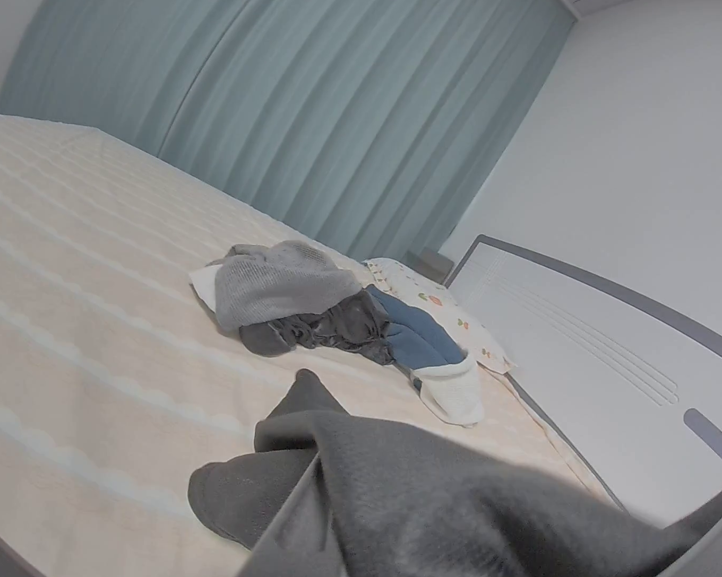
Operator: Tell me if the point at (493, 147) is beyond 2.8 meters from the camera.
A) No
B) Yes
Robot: A)
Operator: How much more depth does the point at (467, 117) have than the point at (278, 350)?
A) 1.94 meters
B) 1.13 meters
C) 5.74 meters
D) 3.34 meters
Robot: B)
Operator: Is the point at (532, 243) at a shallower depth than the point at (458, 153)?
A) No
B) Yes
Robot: B)
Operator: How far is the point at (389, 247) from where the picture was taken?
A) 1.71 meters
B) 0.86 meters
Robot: A)
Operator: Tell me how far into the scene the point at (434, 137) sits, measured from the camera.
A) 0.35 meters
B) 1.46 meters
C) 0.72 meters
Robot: B)
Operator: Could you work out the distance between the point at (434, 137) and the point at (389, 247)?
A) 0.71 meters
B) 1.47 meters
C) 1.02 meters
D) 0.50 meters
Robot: A)
